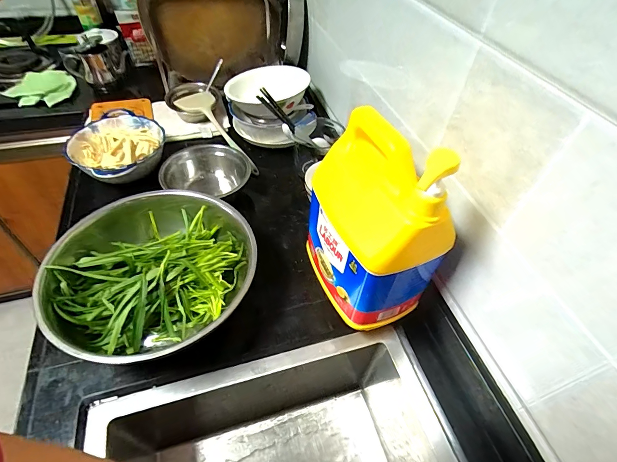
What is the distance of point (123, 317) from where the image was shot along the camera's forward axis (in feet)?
1.576

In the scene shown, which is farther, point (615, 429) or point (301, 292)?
point (301, 292)

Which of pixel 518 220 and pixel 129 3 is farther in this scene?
pixel 129 3

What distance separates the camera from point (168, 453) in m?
0.579

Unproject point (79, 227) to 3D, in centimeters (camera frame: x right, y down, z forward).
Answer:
(-34.6, -0.5, 51.6)

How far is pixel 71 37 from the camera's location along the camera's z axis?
114.1 centimetres

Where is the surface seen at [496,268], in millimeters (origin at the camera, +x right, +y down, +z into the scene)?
(222, 44, 402)

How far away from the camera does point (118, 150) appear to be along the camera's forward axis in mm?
692

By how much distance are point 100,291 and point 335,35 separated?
0.750 meters

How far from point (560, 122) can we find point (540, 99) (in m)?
0.028

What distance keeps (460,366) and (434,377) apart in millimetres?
42

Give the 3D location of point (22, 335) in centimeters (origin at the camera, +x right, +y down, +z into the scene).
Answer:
(-105.7, 38.7, 125.9)

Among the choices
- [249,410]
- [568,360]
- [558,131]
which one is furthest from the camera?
[249,410]

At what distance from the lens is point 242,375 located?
1.593ft

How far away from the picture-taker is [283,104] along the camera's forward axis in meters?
0.744

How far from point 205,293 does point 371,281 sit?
0.261 m

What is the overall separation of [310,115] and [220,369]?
0.574 meters

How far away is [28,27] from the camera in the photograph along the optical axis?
117.5 cm

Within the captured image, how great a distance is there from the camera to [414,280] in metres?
0.441

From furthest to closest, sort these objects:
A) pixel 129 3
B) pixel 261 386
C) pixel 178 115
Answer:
pixel 129 3, pixel 178 115, pixel 261 386

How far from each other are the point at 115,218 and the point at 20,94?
0.651 meters

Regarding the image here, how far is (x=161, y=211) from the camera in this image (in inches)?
27.27

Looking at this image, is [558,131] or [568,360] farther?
[568,360]
